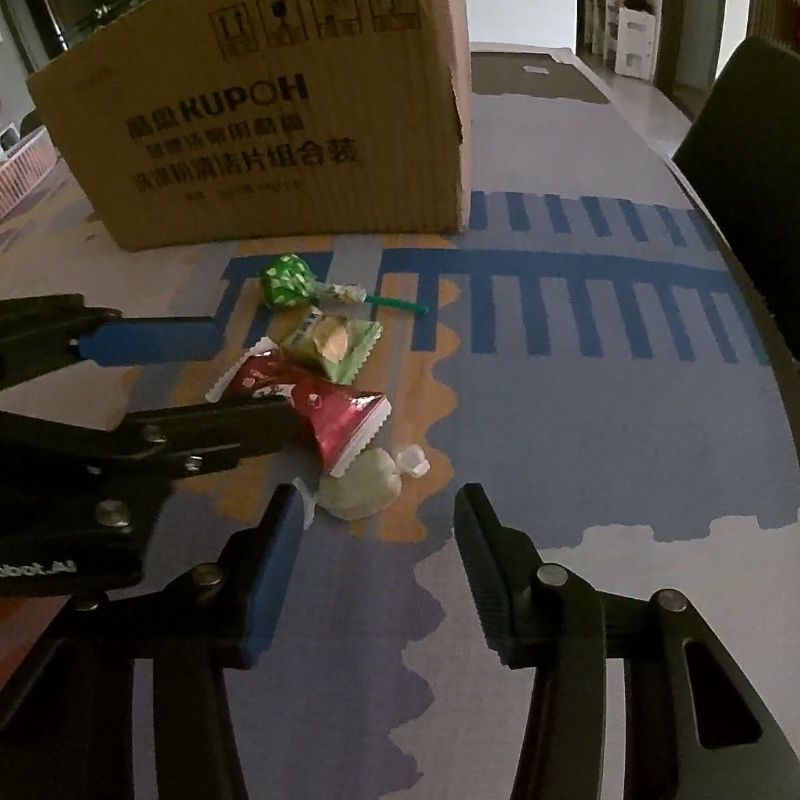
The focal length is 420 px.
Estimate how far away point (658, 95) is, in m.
2.018
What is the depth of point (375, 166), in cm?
17.5
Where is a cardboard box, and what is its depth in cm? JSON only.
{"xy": [294, 91], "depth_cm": 14.5}
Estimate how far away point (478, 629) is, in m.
0.112
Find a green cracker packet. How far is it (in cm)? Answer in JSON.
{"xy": [336, 345], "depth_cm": 16.2}
